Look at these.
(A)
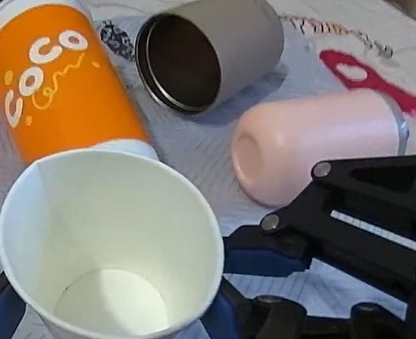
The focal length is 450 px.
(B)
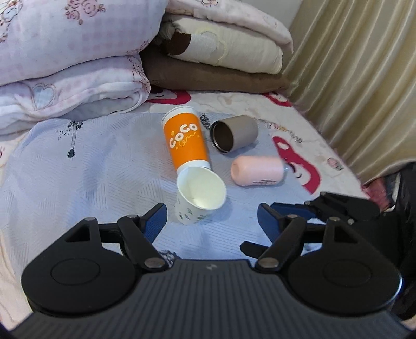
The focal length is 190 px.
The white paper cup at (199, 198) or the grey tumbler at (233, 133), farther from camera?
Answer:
The grey tumbler
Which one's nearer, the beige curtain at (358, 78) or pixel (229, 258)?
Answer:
Pixel (229, 258)
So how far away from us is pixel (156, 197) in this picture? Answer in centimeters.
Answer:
31.2 cm
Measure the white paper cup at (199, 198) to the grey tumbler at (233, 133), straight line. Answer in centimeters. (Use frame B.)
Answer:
18.5 cm
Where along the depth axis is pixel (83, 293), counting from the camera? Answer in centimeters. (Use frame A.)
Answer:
15.1 cm
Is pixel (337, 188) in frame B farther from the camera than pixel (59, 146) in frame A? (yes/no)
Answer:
Yes
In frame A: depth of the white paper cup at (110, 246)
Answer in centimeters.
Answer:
15.3 cm
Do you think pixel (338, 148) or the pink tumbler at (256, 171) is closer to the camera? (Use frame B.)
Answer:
The pink tumbler at (256, 171)
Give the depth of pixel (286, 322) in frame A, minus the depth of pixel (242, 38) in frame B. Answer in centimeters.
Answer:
-46.1 cm
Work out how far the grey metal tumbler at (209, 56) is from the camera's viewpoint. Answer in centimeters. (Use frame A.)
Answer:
28.2 cm
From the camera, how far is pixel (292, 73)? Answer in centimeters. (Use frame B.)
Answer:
113.9 cm
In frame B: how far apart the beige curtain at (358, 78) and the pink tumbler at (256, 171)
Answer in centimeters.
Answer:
89.8 cm
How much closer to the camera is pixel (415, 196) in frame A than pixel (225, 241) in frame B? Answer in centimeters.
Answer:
16.5 cm
